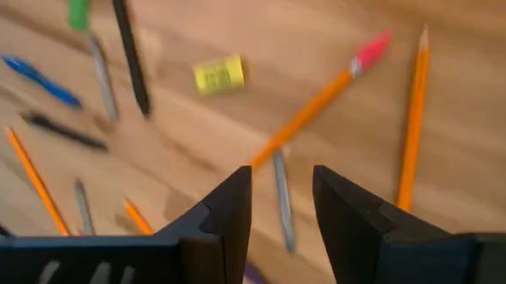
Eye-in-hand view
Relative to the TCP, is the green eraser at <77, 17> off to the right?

no

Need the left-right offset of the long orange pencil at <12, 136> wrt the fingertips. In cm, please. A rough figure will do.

left 34 cm

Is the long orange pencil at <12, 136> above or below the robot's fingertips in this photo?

above

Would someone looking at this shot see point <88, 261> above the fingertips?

no

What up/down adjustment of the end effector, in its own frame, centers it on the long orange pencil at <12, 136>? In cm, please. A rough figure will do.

down 8 cm

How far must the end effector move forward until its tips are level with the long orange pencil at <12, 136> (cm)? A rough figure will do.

~25 cm

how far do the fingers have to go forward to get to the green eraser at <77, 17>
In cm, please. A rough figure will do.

~21 cm

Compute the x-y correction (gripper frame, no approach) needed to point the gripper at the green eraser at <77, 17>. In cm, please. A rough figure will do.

left 20 cm, up 6 cm

